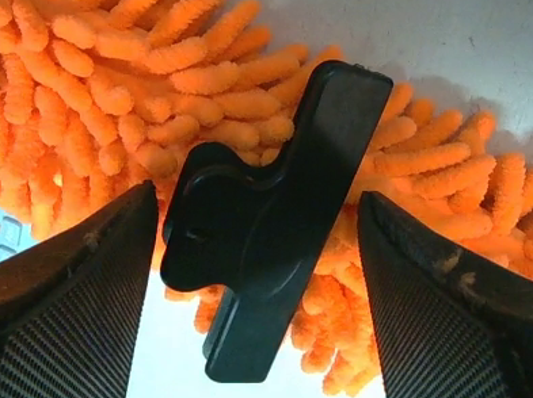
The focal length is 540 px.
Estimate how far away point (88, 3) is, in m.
0.15
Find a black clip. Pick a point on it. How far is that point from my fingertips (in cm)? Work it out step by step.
Where the fingertips would meet: at (257, 199), depth ≈ 14.9 cm
Black clip: at (247, 229), depth ≈ 14.1 cm
Ahead = object depth - fingertip depth = 14.1 - 14.9 = -0.8 cm
Right of the fingertips ≈ -0.2 cm
Down from the fingertips ≈ 0.7 cm
Distance = sqrt(ahead^2 + right^2 + down^2) = sqrt((-0.8)^2 + (-0.2)^2 + 0.7^2) = 1.1 cm
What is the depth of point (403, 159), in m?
0.15
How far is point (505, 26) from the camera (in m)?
0.16
